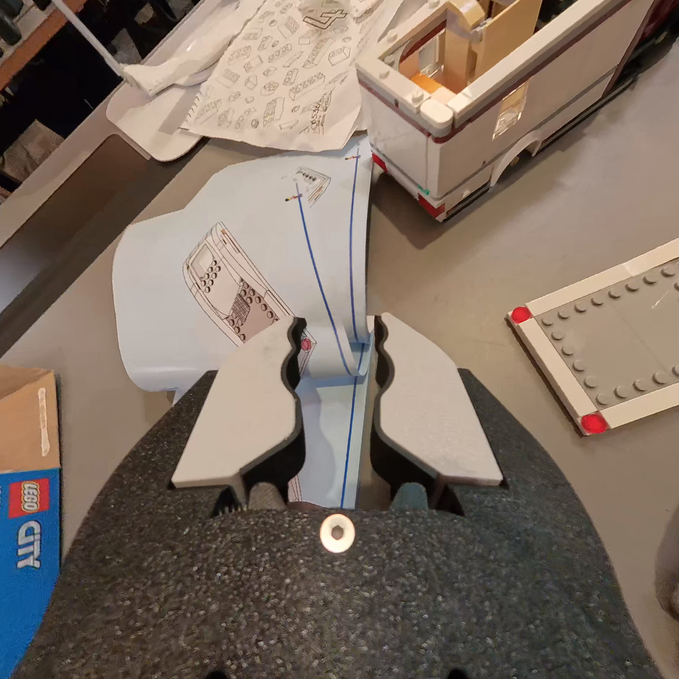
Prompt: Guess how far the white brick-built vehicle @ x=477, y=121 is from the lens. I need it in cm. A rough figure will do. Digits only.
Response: 12

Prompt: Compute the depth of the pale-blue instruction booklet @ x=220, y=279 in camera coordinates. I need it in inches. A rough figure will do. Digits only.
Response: 6

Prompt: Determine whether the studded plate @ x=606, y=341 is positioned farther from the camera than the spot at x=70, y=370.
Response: no

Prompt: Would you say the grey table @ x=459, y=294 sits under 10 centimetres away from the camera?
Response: no

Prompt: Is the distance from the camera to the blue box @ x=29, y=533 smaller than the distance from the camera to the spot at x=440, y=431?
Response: no

